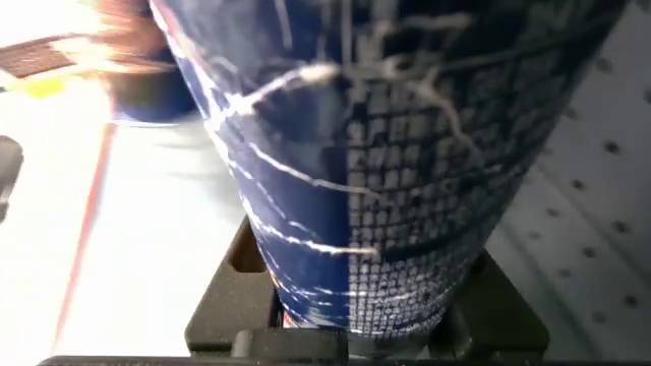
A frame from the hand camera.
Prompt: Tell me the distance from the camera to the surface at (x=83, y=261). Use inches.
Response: ~9.7 inches

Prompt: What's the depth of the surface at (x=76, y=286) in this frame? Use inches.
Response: ~9.2 inches

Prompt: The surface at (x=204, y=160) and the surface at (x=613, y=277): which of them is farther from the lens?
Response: the surface at (x=204, y=160)

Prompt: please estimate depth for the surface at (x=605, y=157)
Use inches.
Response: ~5.6 inches

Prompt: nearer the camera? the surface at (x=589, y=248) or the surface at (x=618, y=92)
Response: the surface at (x=618, y=92)

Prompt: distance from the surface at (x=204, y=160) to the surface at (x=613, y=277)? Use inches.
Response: ~11.6 inches

